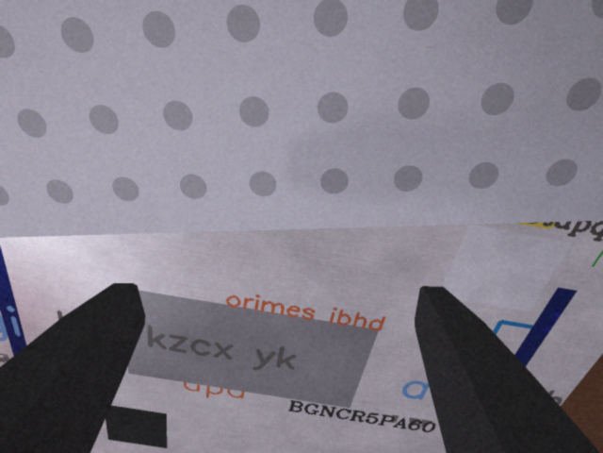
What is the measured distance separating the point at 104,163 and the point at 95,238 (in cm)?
5.2

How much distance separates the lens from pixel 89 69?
0.621 ft

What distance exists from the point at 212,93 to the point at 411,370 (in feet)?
0.750

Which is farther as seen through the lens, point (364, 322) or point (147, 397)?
point (147, 397)

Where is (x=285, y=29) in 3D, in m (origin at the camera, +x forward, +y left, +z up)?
(0.176, 0.007, 0.089)

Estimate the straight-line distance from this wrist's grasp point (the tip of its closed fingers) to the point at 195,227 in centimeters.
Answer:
12.9

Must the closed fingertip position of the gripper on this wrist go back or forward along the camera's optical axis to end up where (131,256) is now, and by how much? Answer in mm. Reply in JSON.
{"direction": "forward", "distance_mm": 129}

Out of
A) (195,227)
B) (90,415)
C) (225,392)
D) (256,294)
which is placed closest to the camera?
(90,415)

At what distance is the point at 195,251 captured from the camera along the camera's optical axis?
0.241 metres

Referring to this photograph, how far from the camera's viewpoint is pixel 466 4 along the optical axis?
16.8 cm

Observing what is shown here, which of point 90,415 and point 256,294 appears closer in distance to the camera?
point 90,415

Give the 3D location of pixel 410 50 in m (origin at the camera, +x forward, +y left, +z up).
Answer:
(0.178, -0.049, 0.080)

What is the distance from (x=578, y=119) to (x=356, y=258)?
132mm

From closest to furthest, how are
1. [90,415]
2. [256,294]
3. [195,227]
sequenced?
1. [90,415]
2. [195,227]
3. [256,294]

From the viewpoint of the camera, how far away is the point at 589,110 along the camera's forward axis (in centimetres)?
18.7

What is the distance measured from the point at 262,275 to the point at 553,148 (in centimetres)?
17.4

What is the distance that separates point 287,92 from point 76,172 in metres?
0.126

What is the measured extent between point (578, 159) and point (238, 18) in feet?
0.591

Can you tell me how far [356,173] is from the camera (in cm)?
20.9

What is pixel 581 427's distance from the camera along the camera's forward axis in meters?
1.721

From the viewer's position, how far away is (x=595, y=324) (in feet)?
0.831

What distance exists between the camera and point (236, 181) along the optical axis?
0.215 m

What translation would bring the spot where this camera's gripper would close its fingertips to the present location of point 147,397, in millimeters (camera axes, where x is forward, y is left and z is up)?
(199, 117, -115)

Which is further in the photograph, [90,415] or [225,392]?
[225,392]

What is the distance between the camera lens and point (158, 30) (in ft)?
0.587

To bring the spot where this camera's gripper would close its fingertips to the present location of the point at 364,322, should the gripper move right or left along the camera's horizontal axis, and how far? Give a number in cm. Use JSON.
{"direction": "right", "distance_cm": 4.9}

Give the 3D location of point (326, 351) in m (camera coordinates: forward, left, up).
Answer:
(0.279, -0.018, -0.089)
